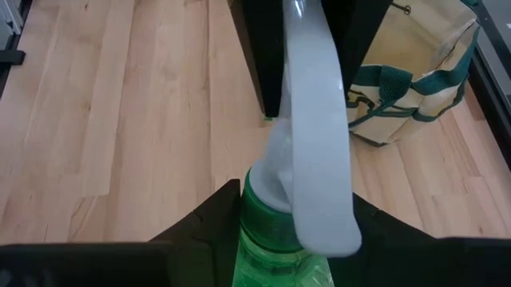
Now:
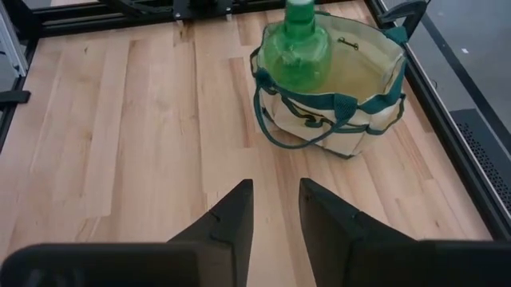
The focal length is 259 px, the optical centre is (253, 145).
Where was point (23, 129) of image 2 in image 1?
[17, 93]
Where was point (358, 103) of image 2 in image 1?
[412, 80]
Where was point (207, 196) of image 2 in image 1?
[215, 180]
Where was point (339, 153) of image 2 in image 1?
[371, 140]
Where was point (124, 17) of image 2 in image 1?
out of view
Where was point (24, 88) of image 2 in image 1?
[18, 48]
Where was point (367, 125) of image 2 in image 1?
[416, 109]
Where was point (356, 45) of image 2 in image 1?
[408, 8]
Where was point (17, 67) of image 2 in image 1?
[10, 23]
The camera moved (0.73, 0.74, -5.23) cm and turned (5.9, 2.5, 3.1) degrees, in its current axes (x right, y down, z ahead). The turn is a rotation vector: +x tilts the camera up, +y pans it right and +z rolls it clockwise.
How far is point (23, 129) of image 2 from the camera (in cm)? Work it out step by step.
Same point in image 1: (17, 93)
Lens distortion: small
With the camera's turn undone = (17, 93) rotated by (-5.9, -2.5, -3.1) degrees = (-3, 132)
Disparity in x = -3 - 23 = -26 px
Pixels from centre = -3 - 253 = -256 px
Depth = (focal length * move right - pixels from centre * move ahead) / disparity = (259 * 0.73 - (-256) * (-5.23)) / (-26) = (189.07 - 1338.88) / (-26) = -1149.81 / (-26) = 44.2 cm
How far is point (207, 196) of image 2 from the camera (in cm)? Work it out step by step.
Same point in image 1: (215, 180)
Lens distortion: small
With the camera's turn undone = (215, 180) rotated by (-5.9, -2.5, -3.1) degrees = (205, 210)
Disparity in y = 210 - 196 = 14 px
Pixels from centre = 210 - 145 = 65 px
Depth = (focal length * move down - pixels from centre * move ahead) / disparity = (259 * 0.74 - 65 * (-5.23)) / 14 = (191.66 - (-339.95)) / 14 = 531.61 / 14 = 38.0 cm
